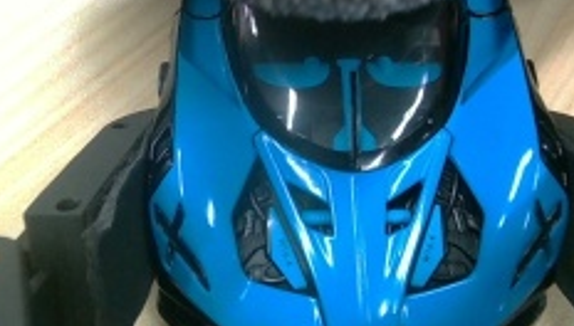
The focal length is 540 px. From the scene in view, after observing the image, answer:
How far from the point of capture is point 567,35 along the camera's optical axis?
126 mm

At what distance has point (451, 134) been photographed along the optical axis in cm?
7.8

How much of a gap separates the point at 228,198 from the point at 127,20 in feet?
0.239

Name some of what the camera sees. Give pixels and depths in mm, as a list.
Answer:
- glossy blue toy car (359,223): 74 mm

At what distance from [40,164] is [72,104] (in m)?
0.015

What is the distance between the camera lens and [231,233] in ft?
0.243

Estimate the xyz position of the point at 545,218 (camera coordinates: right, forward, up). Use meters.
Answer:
(0.036, 0.075, -0.008)

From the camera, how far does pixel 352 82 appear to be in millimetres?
81

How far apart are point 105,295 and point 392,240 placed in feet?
0.123

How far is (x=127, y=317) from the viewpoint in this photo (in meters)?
0.074

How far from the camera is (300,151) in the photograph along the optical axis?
0.077m

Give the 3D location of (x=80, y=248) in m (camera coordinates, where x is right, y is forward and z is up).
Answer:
(-0.024, 0.063, -0.010)

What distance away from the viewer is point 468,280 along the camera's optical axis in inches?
2.88

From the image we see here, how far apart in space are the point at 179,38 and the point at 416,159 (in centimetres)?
4.2

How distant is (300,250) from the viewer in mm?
74
